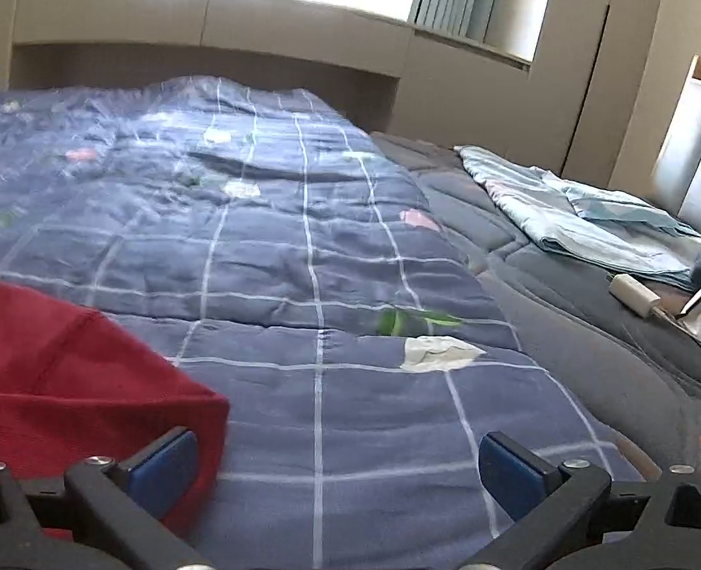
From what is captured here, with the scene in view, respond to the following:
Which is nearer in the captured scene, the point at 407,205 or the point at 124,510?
the point at 124,510

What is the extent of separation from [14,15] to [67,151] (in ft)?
4.224

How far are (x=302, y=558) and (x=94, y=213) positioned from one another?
0.313 meters

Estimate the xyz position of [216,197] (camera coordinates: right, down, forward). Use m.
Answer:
(-0.120, -0.081, 0.420)

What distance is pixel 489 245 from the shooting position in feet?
1.923

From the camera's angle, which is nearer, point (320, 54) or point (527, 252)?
point (527, 252)

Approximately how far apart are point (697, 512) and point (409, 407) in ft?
0.519

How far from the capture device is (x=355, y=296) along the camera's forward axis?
30.5 cm

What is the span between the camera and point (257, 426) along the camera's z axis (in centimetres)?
18.9

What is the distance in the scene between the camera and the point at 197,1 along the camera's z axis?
132.1 centimetres

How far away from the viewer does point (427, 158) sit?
100.1 cm

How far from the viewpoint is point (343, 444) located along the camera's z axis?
0.626 ft

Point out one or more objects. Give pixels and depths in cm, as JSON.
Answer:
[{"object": "folded pale blue cloth", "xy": [579, 226], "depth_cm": 72.8}, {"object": "quilt", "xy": [269, 264], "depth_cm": 31.5}]

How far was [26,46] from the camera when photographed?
130.4 cm

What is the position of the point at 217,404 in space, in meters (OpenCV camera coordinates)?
(-0.049, 0.044, 0.169)

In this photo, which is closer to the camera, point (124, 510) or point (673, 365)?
point (124, 510)

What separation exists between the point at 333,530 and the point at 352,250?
0.786 feet

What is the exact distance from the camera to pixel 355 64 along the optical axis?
59.64 inches
